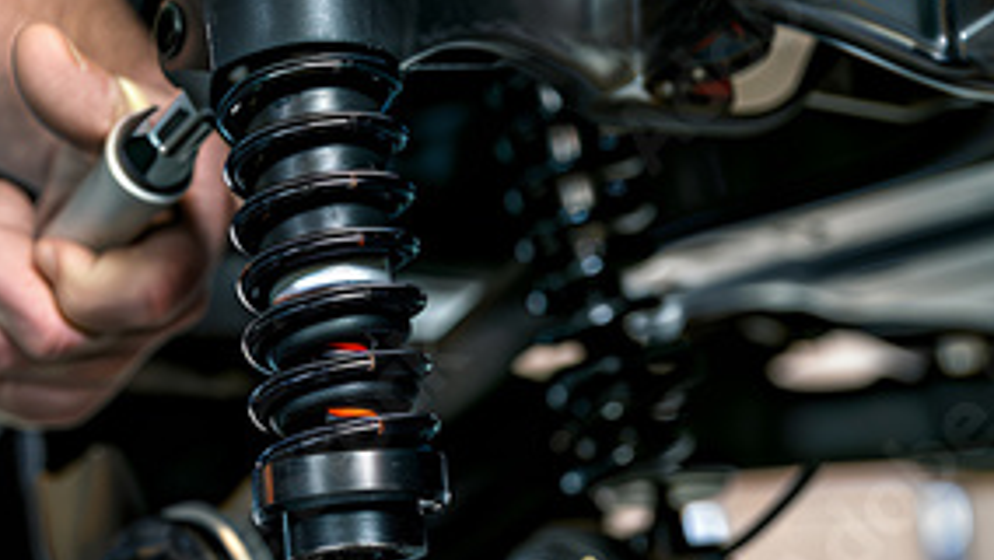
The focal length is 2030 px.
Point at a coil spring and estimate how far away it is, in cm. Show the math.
Location: (323, 253)
Endpoints: (306, 50), (404, 554)
Size in the image = √((404 - 306)² + (554 - 50)²) = 513 px
Physical size ≈ 18.9 cm
Depth = focal length × physical size / size in the image = 2030 × 18.9 / 513 = 74.8 cm
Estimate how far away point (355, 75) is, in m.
0.739
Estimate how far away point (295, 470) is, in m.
0.733
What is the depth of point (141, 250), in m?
0.923
